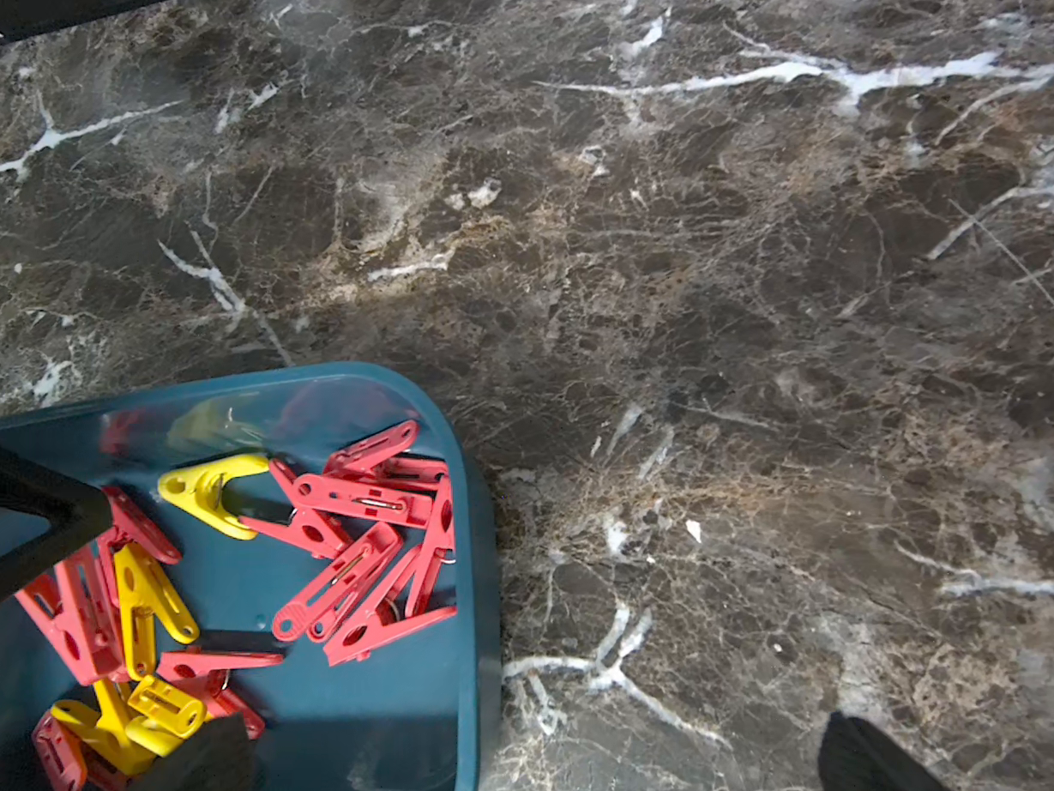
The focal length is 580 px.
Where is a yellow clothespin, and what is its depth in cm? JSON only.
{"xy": [189, 487], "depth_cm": 26.7}
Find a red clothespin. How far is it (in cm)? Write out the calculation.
Pixel: (309, 616)
Edge pixels: (285, 641), (398, 534)
Span in pixels = √((398 - 285)² + (641 - 534)²) = 156 px
Real span ≈ 6.6 cm
Depth = focal length · real span / span in pixels = 580 · 6.6 / 156 = 24.5 cm
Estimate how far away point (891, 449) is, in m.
0.22
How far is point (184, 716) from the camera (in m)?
0.24
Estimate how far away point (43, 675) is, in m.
0.27
